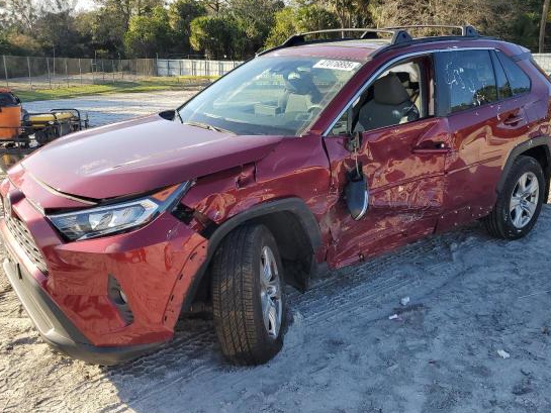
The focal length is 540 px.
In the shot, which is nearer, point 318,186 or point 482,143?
point 318,186

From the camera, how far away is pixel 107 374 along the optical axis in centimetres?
323

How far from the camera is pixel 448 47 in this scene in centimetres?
432

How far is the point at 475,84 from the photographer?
4498 mm

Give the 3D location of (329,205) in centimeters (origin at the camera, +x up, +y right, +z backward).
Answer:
(1, 34, -337)

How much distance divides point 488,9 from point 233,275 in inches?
1569

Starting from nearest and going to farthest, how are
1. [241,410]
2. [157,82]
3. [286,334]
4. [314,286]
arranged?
[241,410] → [286,334] → [314,286] → [157,82]

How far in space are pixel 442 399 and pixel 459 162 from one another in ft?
6.47

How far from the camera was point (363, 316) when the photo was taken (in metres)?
3.83

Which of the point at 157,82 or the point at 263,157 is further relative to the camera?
the point at 157,82

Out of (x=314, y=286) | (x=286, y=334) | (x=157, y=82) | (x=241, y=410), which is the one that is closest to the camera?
(x=241, y=410)

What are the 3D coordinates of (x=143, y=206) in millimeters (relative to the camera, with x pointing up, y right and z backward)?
(0, -648, -2667)

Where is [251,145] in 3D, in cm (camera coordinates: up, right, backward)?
(35, -14, -308)

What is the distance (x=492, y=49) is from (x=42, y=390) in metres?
4.44

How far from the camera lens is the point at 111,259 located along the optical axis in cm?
258

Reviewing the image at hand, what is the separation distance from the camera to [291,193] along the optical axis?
3154 millimetres

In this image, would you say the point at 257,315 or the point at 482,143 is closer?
the point at 257,315

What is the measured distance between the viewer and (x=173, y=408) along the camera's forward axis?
2935 mm

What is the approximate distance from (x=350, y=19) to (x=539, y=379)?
161 feet

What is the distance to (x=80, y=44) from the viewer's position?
67195 millimetres

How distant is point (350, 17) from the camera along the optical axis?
4865cm

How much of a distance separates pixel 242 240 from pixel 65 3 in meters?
78.2

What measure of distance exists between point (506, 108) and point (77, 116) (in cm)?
746
